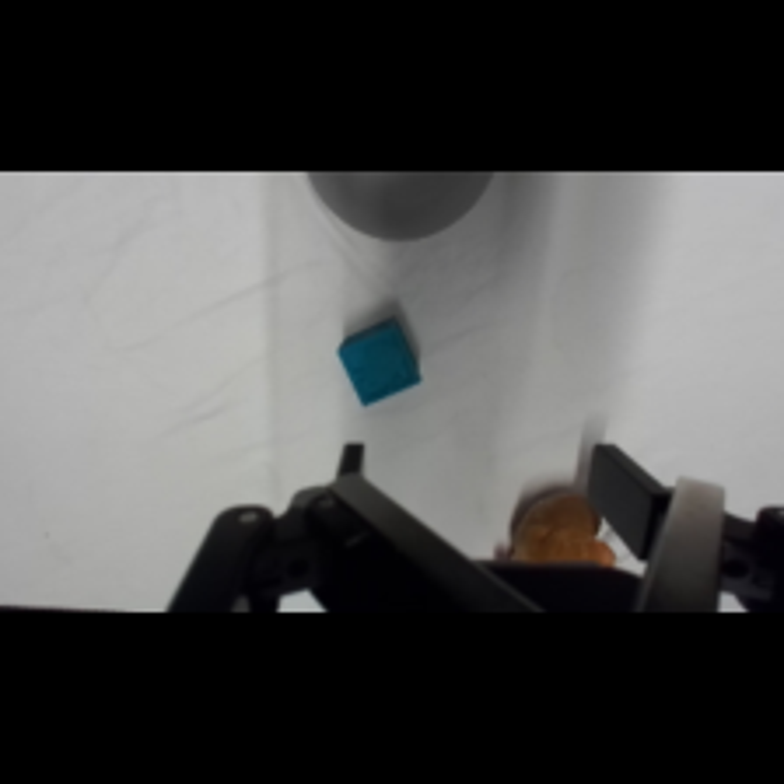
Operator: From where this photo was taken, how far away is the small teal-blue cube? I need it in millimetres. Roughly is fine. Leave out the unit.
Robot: 360
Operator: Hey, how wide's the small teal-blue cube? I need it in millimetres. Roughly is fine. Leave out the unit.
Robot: 61
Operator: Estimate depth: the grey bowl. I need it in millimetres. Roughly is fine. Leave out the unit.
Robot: 362
